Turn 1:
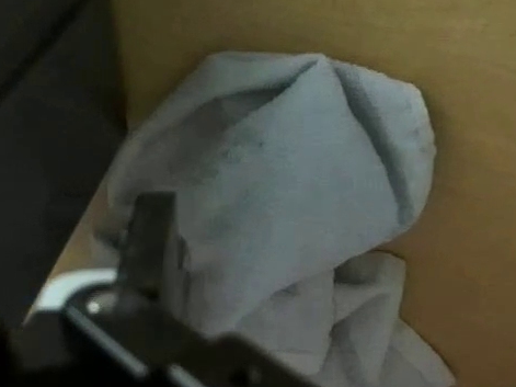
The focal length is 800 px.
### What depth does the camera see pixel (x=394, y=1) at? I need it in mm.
351

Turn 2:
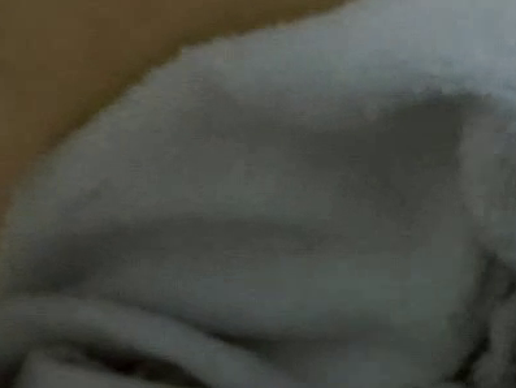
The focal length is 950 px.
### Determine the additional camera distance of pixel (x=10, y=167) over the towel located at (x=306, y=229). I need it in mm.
30

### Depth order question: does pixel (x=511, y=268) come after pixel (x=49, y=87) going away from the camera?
No.

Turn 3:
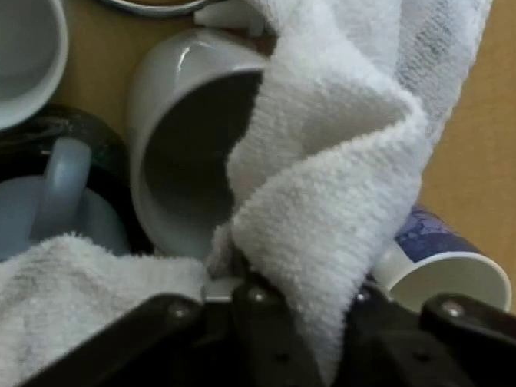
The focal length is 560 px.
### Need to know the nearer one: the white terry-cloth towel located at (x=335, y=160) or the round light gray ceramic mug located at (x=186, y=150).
white terry-cloth towel

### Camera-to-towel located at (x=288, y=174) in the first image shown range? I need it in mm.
381

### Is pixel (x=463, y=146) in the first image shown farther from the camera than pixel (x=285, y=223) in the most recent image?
Yes.

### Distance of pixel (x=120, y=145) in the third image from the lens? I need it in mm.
297

